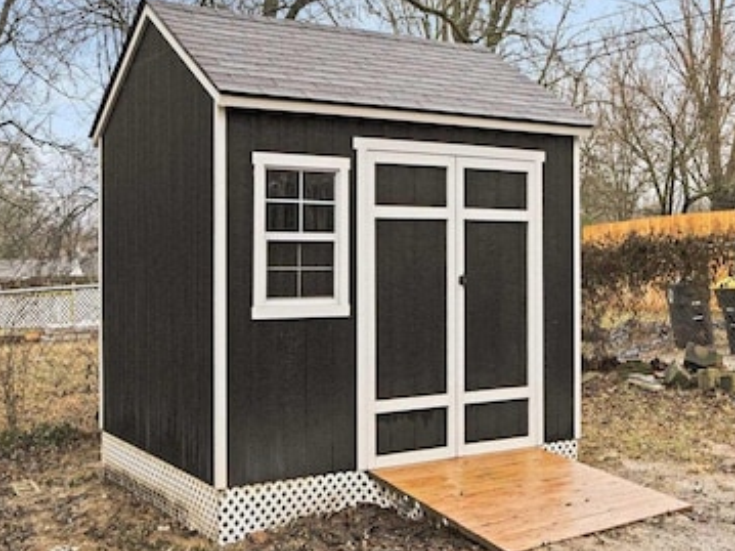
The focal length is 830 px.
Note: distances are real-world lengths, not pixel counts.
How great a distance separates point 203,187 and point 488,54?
3143mm

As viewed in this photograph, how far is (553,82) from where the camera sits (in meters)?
16.7

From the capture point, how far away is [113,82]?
20.5 feet

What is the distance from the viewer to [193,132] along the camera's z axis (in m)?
5.12

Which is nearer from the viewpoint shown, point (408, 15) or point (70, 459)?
point (70, 459)

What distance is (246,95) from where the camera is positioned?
187 inches

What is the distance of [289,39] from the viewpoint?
584 cm

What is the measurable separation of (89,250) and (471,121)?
29.6 feet

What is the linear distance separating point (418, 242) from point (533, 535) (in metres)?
1.98

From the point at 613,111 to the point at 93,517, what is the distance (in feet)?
55.5

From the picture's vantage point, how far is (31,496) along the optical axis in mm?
6070

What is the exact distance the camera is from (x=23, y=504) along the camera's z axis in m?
5.88

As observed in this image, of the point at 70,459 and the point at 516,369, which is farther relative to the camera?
the point at 70,459

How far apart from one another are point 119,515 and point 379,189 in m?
2.78

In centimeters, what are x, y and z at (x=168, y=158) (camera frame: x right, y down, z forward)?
(-132, -78, 544)

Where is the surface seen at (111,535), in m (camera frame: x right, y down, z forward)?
(-1.60, 1.62, 5.18)

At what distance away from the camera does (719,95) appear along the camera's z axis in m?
18.3

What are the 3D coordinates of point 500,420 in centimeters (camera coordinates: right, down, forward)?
(93, 101, 584)

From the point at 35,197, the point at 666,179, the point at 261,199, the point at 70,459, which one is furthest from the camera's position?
the point at 666,179

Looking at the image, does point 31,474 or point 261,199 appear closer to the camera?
point 261,199

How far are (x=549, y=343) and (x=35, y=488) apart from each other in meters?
4.00

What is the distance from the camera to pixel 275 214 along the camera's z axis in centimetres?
502

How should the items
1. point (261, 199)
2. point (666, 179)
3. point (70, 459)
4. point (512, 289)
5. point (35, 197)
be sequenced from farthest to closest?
point (666, 179) > point (35, 197) > point (70, 459) > point (512, 289) > point (261, 199)
